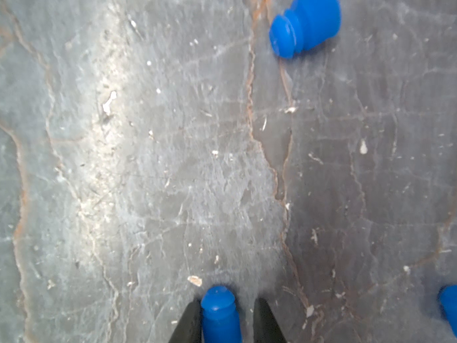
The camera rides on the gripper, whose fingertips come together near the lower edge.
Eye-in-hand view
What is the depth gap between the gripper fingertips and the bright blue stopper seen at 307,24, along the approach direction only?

Approx. 2.7 cm

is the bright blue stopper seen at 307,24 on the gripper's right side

Yes

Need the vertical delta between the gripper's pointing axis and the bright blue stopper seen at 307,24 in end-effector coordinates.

Up: 10.2 cm

